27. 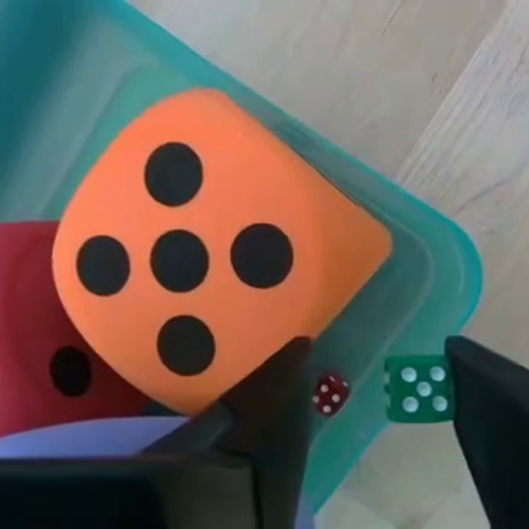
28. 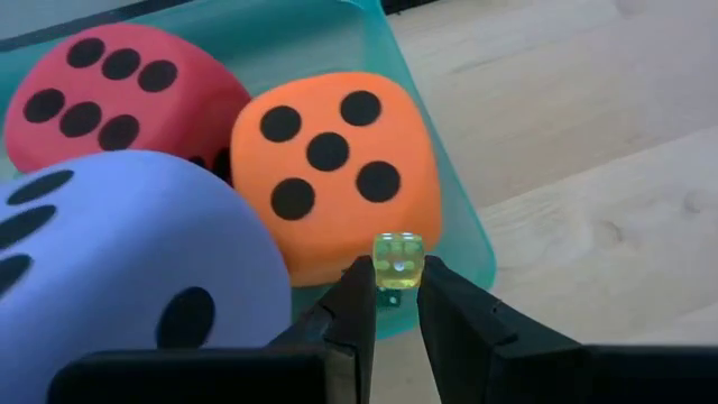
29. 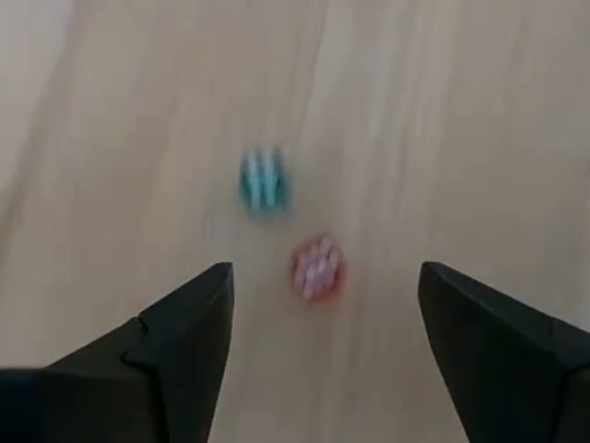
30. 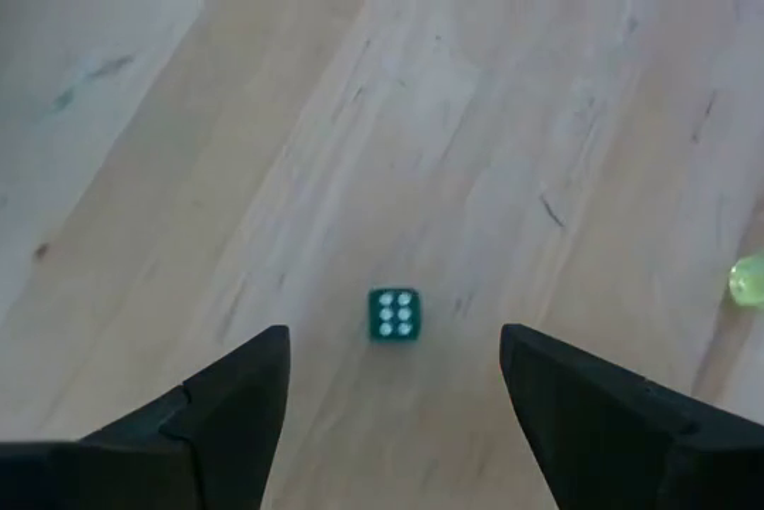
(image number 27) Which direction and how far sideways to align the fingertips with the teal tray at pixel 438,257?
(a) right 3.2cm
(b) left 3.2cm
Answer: a
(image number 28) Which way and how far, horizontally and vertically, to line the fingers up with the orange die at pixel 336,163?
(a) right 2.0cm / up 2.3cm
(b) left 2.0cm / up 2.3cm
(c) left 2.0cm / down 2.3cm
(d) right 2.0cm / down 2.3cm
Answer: b
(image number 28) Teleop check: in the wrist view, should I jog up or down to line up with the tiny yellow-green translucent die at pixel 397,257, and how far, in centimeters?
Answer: up 0.6cm
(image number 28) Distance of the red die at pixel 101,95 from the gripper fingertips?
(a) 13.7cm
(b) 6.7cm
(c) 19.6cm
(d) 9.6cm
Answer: a
